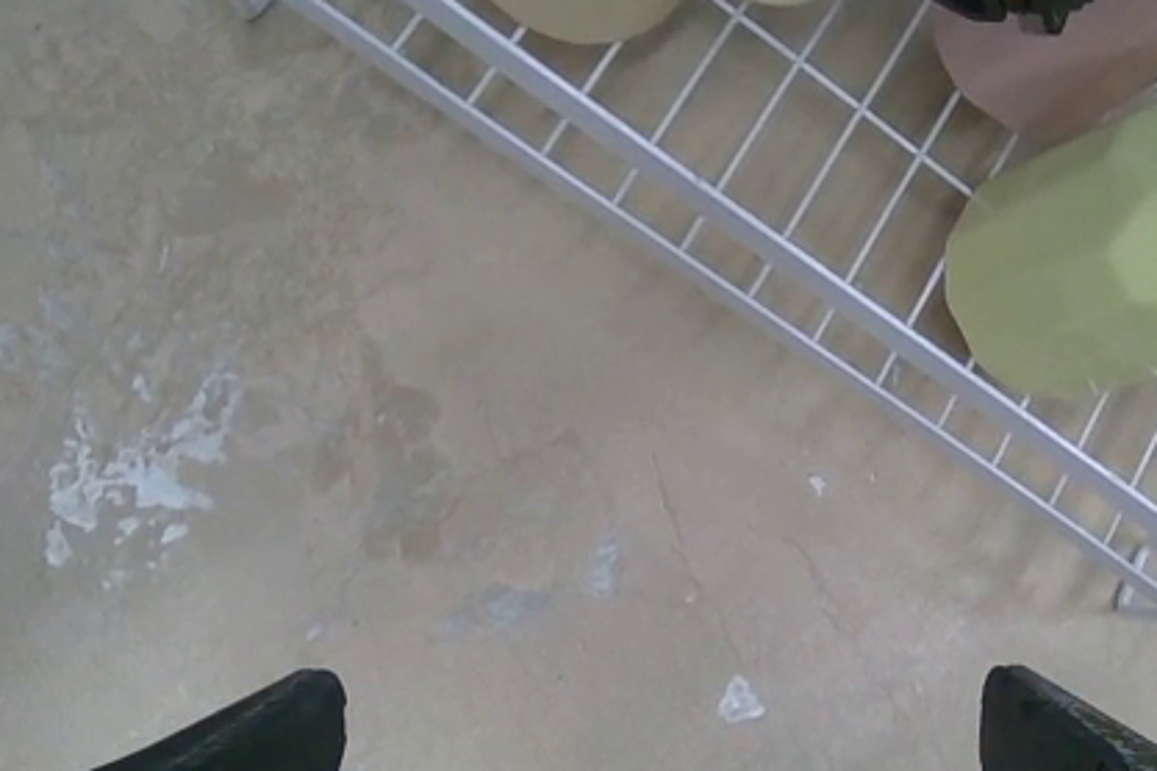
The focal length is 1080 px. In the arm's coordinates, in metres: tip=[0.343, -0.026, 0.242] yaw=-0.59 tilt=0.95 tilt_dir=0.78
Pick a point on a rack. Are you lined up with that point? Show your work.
Rack: at (794, 153)
Spot straight below the gripper: (504, 647)
Offset right in the image: about 0.104 m
Offset up in the image: about 0.184 m
Image right, in the arm's axes = (cos(yaw), sin(yaw)) = (cos(-0.59), sin(-0.59)) = (0.831, -0.556)
Image up, in the arm's axes = (-sin(yaw), cos(yaw)) = (0.556, 0.831)
Move = offset right * image right + offset up * image up = 0.104 * (0.831, -0.556) + 0.184 * (0.556, 0.831) = (0.189, 0.095) m
Target = tip + move = (0.343, -0.026) + (0.189, 0.095) = (0.532, 0.069) m
Distance to move = sqrt(0.189^2 + 0.095^2) = 0.212 m
Lined up (within 0.02 m)? 0.212 >= 0.02, so no
